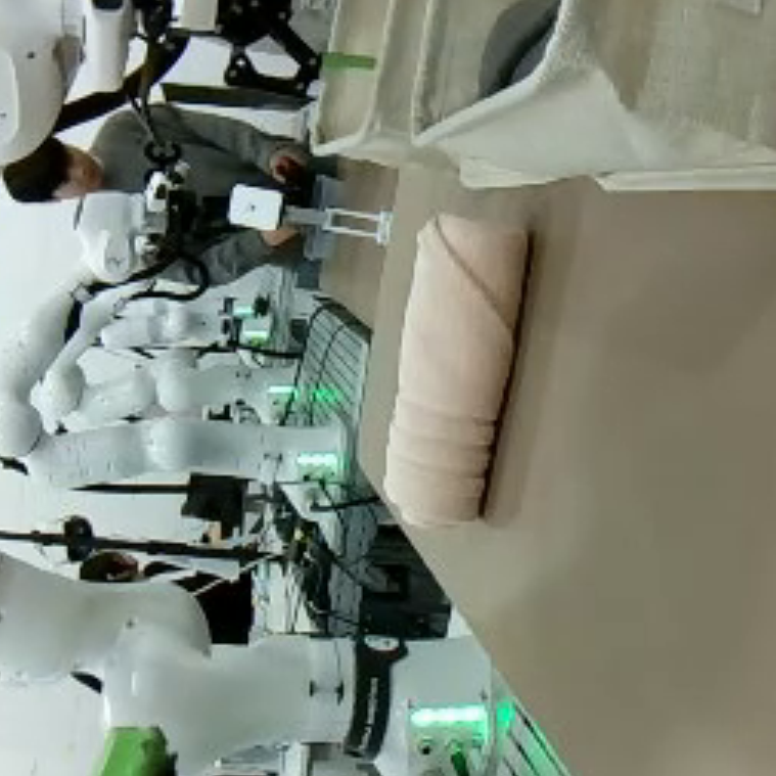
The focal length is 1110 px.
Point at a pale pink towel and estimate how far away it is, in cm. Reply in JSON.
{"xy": [452, 372], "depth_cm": 73.9}
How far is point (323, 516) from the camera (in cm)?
236.0
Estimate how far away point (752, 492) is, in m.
0.448
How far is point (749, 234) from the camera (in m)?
0.470
